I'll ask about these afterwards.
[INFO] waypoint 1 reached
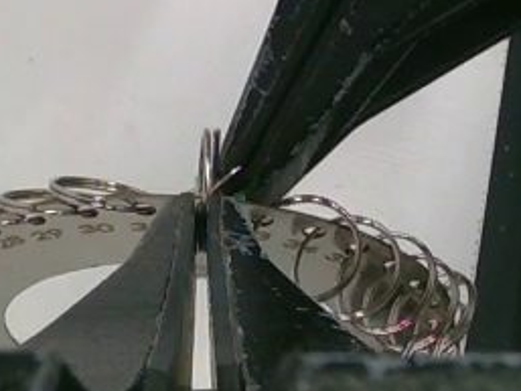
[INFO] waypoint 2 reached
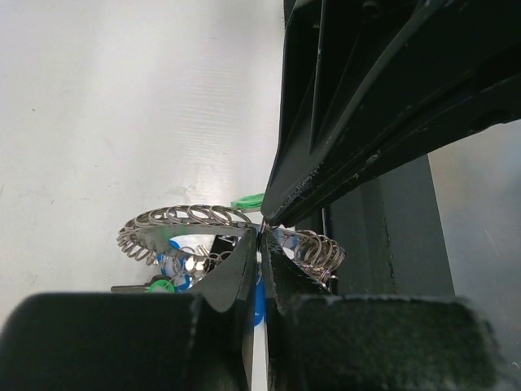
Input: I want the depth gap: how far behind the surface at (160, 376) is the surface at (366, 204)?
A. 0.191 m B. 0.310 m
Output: B. 0.310 m
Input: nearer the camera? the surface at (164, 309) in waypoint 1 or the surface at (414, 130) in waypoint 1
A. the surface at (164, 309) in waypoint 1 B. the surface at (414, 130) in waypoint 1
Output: A. the surface at (164, 309) in waypoint 1
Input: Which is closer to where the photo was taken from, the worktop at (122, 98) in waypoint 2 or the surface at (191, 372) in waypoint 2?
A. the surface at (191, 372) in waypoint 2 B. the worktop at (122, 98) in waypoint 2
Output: A. the surface at (191, 372) in waypoint 2
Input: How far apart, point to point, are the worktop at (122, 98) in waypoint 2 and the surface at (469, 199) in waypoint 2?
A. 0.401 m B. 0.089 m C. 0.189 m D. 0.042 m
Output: A. 0.401 m
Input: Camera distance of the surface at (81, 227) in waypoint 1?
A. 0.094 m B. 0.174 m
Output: B. 0.174 m
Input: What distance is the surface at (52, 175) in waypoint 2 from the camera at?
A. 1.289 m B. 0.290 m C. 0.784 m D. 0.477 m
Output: B. 0.290 m
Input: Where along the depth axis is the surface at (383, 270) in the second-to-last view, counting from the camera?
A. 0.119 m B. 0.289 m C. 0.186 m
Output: C. 0.186 m
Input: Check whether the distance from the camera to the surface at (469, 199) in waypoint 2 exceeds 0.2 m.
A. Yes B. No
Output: A. Yes
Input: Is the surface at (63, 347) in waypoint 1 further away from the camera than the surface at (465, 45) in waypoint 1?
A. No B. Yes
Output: A. No
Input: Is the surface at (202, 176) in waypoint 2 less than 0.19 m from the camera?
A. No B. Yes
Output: A. No
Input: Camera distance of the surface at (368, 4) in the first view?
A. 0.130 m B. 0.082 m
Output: A. 0.130 m
